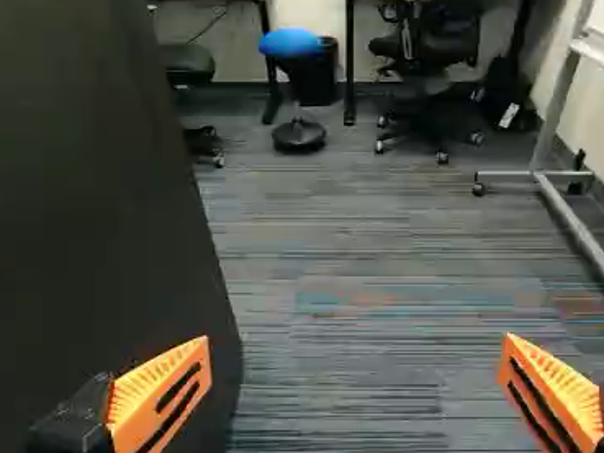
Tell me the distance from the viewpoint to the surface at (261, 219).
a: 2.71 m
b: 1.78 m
b

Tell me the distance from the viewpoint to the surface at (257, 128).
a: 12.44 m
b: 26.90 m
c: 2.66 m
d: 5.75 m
c

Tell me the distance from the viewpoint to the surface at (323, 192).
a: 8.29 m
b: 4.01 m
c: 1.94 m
c

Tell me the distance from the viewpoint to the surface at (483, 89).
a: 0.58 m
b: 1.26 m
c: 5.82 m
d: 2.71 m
d

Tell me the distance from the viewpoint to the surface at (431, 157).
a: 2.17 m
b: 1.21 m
a

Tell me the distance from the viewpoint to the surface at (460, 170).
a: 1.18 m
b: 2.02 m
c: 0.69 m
b

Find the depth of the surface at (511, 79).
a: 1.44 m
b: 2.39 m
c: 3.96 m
b

